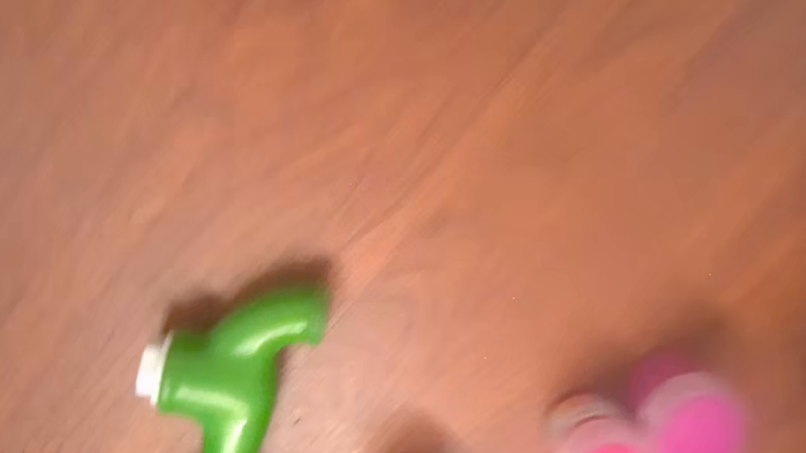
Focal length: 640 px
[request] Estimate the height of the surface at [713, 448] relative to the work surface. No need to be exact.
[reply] 3 cm.
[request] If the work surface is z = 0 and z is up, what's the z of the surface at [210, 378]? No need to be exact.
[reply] 2 cm.
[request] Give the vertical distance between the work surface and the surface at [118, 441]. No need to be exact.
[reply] 0 cm.
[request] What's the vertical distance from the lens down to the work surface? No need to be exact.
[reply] 22 cm.
